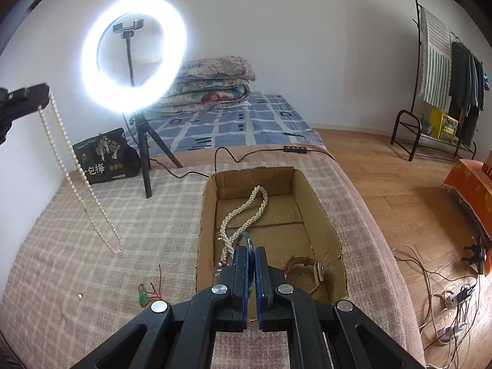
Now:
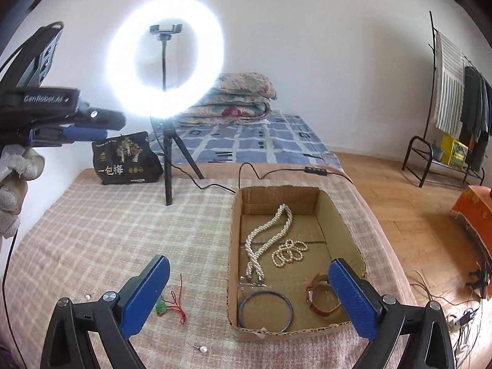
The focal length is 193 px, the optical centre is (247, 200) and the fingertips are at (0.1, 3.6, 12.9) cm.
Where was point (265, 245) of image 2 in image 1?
[240, 229]
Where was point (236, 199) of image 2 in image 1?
[208, 185]
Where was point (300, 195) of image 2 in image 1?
[275, 176]
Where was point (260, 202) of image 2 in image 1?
[234, 186]
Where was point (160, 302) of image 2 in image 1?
[142, 294]
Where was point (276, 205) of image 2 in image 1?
[251, 187]
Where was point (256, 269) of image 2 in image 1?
[230, 254]
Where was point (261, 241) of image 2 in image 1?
[236, 226]
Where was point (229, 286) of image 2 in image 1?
[198, 274]
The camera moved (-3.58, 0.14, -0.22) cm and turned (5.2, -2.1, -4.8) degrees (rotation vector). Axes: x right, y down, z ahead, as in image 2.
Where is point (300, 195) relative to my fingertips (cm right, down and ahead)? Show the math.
Same point in image 1: (275, 176)
Lens distortion: too large to triangulate
Depth ≈ 37.1 cm
Right of the camera ≈ 10.5 cm
Down from the camera ≈ -0.9 cm
From the fingertips = (right, down, depth) - fingertips = (10.5, -0.9, 37.1) - (0.1, 3.6, 12.9) = (10.4, -4.5, 24.2) cm
Between the fingers? no
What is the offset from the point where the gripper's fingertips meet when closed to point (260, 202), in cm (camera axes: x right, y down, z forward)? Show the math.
Same point in image 1: (234, 186)
Lens distortion: small
Corrected for the turn = (234, 186) rotated by (-5.2, 2.1, 4.8) degrees = (242, 203)
Parallax in x = 242 - 260 = -18 px
Pixels from centre = 242 - 247 = -5 px
Depth = (focal length × move right - pixels from centre × move ahead) / parallax = (193 × (-3.58) - (-5) × (-0.22)) / (-18) = (-690.94 - 1.1) / (-18) = -692.04 / (-18) = 38.4 cm
Right of the camera = (x - centre x) × depth / focal length = (260 - 247) × 38.4 / 193 = 2.6 cm
Down from the camera = (y - centre y) × depth / focal length = (202 - 200) × 38.4 / 193 = 0.4 cm
From the fingertips = (right, down, depth) - fingertips = (2.6, 0.4, 38.4) - (0.1, 3.6, 12.9) = (2.5, -3.2, 25.5) cm
Between the fingers? no
